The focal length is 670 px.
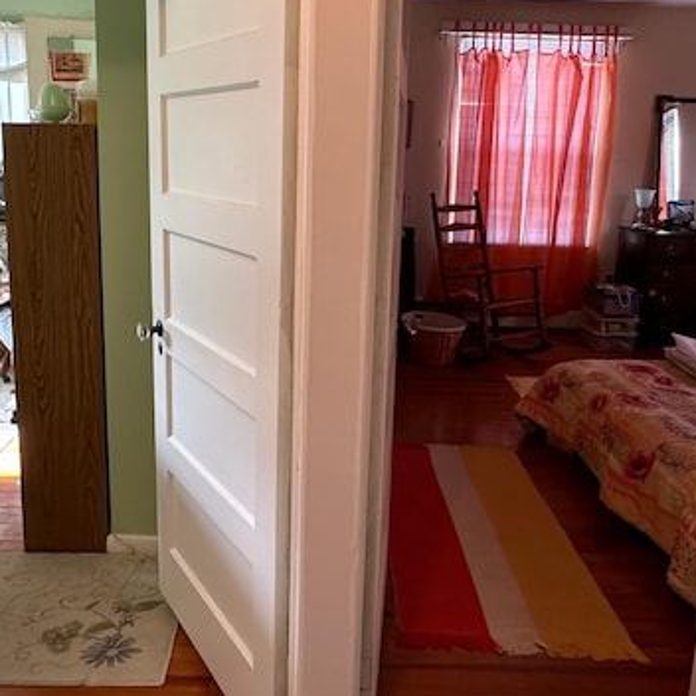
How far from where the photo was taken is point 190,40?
59.3 inches

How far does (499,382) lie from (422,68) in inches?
92.6

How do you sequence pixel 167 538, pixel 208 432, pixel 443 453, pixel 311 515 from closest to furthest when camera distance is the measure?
pixel 311 515 → pixel 208 432 → pixel 167 538 → pixel 443 453

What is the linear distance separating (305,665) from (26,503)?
4.58 feet

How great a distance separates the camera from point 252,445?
149cm

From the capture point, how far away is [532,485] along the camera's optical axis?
3.01 meters

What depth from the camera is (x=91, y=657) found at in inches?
76.3

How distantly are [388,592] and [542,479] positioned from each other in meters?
1.08

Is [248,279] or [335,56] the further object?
[248,279]

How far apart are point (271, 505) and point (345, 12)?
3.19 ft

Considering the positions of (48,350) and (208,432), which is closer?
(208,432)

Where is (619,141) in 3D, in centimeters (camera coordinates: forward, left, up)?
(501, -205, 159)

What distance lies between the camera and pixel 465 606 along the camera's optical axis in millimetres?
2230

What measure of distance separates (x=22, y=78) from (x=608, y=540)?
5098 mm

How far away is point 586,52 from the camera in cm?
478

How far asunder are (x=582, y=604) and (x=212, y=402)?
1412 mm

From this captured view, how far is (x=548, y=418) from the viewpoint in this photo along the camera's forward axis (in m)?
3.21

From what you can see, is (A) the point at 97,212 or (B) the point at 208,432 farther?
(A) the point at 97,212

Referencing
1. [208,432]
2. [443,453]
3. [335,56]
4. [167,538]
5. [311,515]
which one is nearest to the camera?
[335,56]

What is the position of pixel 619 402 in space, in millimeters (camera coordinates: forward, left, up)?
(2772, -1075, -197)

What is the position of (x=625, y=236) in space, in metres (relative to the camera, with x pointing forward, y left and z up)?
(5.08, -2.08, 0.87)

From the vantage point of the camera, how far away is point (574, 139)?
4.90m

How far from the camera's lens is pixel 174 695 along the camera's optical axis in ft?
6.03
